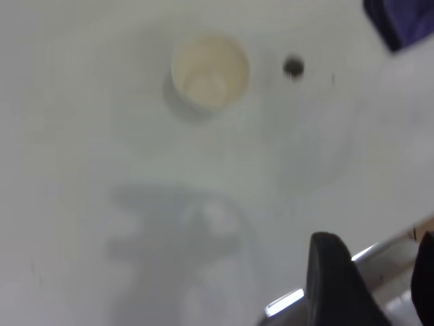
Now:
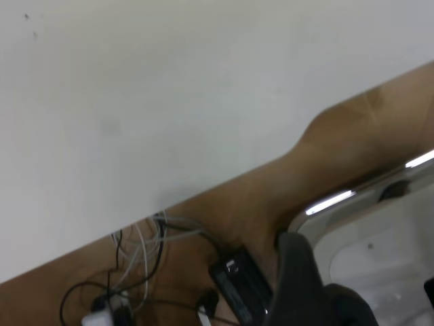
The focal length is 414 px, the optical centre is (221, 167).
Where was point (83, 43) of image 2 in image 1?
[79, 286]
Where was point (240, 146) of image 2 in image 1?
out of view
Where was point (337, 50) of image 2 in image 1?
[272, 269]
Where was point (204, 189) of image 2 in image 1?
out of view
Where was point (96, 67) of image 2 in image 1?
[90, 304]
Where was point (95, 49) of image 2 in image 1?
[89, 290]
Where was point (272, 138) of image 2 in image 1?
out of view
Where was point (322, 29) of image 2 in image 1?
[260, 255]
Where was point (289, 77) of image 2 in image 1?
[240, 293]
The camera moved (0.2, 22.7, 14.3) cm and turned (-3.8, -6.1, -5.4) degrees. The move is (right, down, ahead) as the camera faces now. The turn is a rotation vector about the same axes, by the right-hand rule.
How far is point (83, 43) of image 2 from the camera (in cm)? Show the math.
Match in image 1: (79, 286)
Lens distortion: small
Corrected for the turn = (79, 286) rotated by (3.8, 6.1, 5.4) degrees = (120, 242)
Shift in y = 242 − 43 = 199 px
Pixels from centre = 242 − 167 = 75 px
Depth = (focal length × move down − pixels from centre × move ahead) ÷ shift = (414 × 22.7 − 75 × 14.3) ÷ 199 = (9397.8 − 1072.5) ÷ 199 = 8325.3 ÷ 199 = 41.8 cm
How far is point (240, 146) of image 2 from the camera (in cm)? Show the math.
Match in image 1: out of view, so can't triangulate
Depth by eye ≈ 42.0 cm
